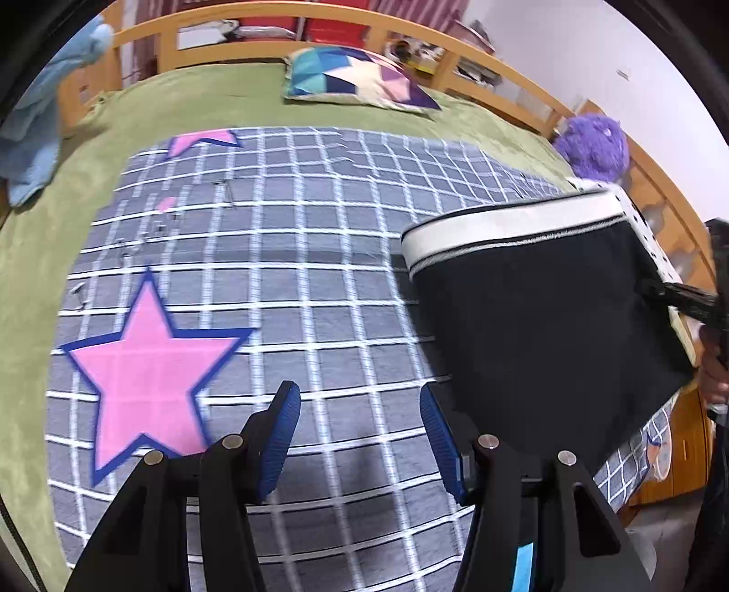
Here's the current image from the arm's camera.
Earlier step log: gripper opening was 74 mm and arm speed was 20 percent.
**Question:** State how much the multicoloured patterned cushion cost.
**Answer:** Can't tell from the photo

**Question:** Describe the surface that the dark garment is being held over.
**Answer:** It is a bed covered with a grey checked sheet with pink stars.

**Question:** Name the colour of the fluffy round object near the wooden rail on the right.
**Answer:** Purple

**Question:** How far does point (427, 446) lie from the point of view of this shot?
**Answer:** 0.190 m.

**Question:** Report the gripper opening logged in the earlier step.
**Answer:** 74 mm

